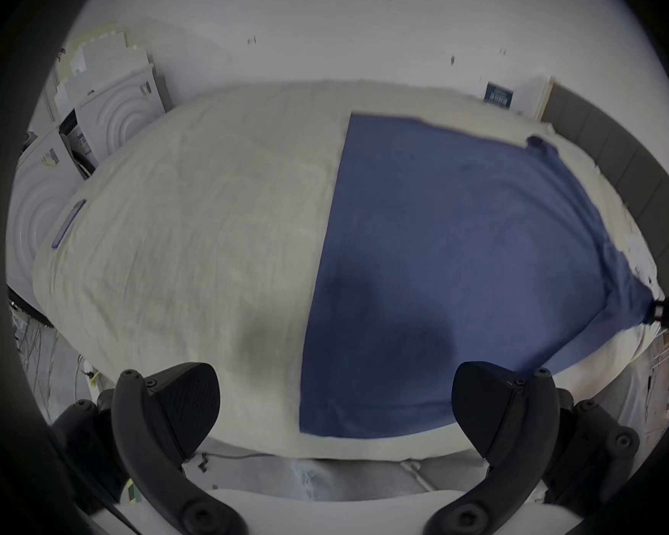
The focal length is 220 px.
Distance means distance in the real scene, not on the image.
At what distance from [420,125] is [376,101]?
7.50 inches

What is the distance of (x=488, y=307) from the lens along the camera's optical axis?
16.9 centimetres

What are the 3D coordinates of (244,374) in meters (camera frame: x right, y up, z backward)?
(-0.068, -0.082, -0.144)

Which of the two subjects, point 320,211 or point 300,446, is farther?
point 320,211

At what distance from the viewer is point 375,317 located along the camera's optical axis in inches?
6.66

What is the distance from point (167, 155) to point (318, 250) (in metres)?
0.45

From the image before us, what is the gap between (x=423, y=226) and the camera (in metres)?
0.22

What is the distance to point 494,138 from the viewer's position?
36.6cm

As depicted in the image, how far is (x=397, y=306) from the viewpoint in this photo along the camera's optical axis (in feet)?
0.57

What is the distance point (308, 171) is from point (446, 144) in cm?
27.2

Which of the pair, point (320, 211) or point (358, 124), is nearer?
point (320, 211)

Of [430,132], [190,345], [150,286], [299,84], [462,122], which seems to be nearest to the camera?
[190,345]

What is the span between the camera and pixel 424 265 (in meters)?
0.19

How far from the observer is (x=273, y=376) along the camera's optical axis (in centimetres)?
14.4

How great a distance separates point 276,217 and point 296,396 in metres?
0.18

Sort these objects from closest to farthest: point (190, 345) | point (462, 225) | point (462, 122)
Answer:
1. point (190, 345)
2. point (462, 225)
3. point (462, 122)

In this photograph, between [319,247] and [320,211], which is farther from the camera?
[320,211]

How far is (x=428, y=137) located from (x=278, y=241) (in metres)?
0.35

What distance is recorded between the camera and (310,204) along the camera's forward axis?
236 millimetres

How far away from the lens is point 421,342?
157 millimetres

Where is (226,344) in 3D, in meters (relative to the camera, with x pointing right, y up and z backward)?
(-0.087, -0.063, -0.155)

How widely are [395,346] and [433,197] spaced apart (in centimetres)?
18.8

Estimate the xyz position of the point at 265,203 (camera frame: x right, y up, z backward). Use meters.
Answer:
(-0.081, 0.074, -0.239)
